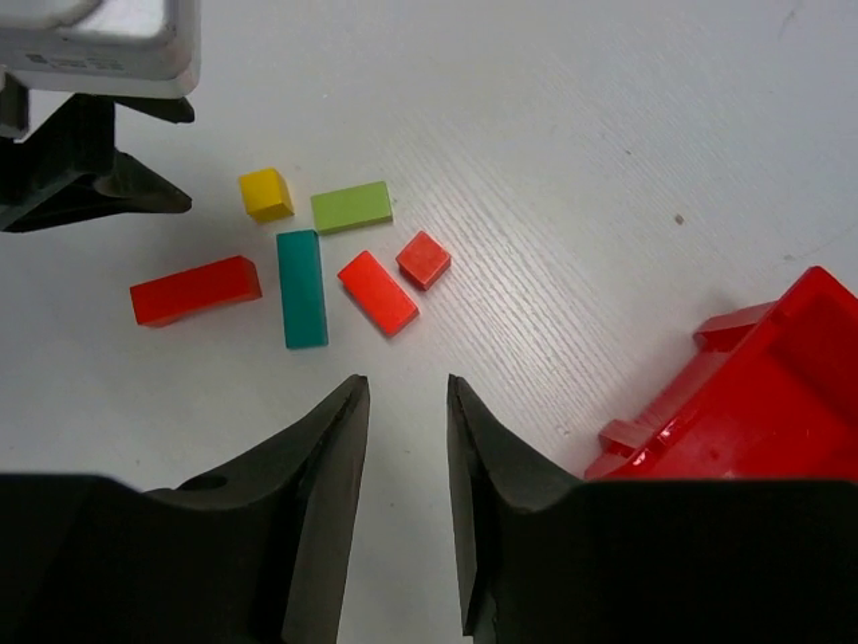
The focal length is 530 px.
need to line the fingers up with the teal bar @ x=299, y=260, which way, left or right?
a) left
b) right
a) left
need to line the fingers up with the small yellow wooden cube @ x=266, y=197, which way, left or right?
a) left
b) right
a) left
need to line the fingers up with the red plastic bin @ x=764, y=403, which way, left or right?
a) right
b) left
a) right
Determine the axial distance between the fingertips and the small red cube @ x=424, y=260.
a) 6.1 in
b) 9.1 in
a) 6.1 in
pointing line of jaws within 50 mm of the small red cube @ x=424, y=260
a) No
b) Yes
a) No
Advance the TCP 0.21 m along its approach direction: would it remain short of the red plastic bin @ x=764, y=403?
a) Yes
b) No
b) No
